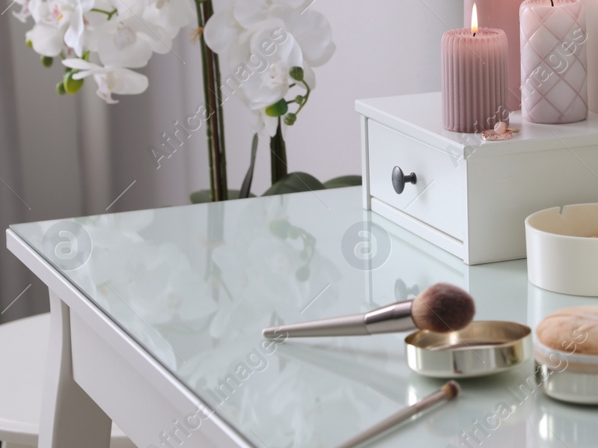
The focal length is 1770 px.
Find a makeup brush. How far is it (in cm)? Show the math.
Position in the image: (392, 316)
Opposite edges: (265, 336), (474, 304)
Size in the image = √((474 - 265)² + (336 - 304)²) = 211 px
Real size ≈ 14.5 cm
Distance = focal length × real size / size in the image = 1770 × 14.5 / 211 = 121.6 cm
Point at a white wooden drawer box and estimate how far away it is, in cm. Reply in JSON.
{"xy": [486, 173], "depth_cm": 146.9}
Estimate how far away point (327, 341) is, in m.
1.27
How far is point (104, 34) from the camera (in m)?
1.81
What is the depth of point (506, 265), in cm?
147.0
